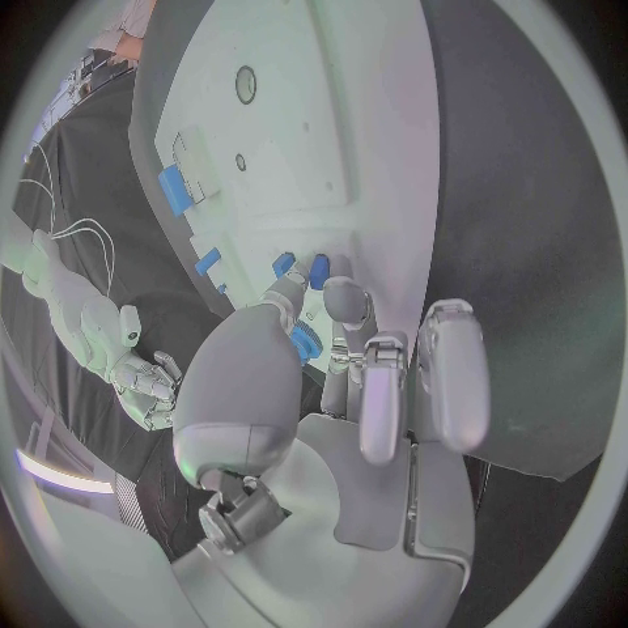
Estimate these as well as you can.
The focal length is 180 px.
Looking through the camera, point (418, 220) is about 8.6 centimetres away.
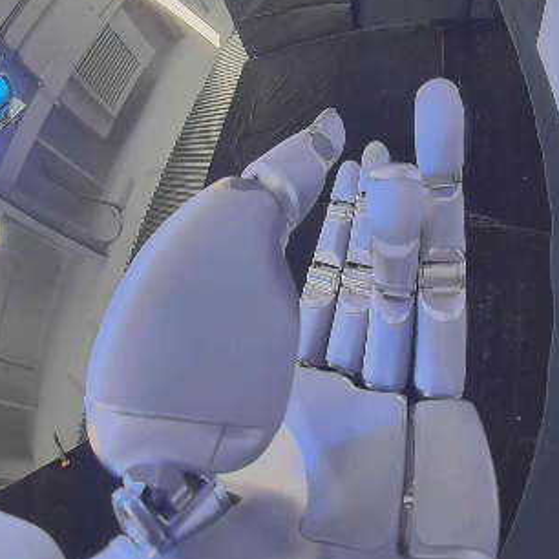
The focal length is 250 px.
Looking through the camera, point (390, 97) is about 75.7 centimetres away.
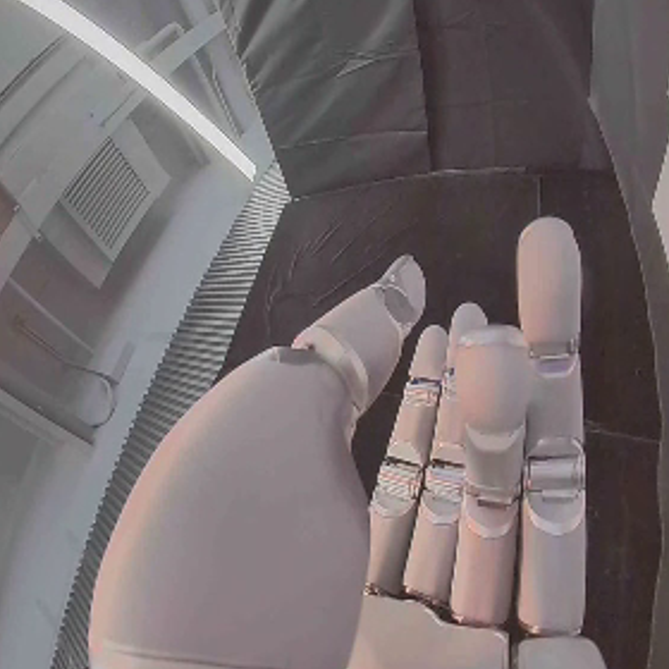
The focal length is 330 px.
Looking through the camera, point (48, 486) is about 122.7 centimetres away.
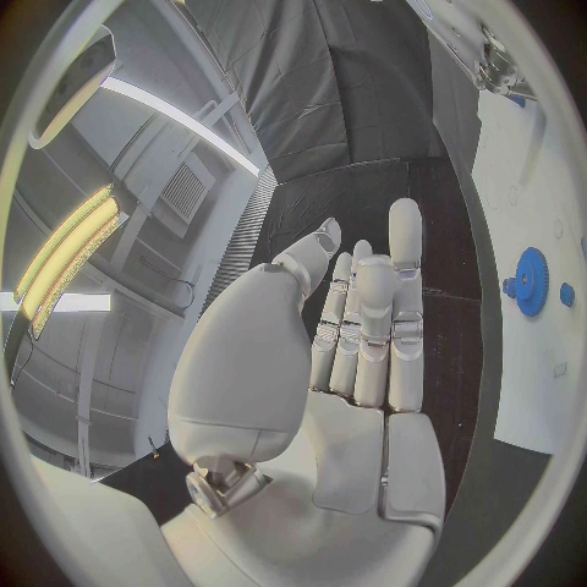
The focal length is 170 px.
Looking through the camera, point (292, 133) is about 98.8 centimetres away.
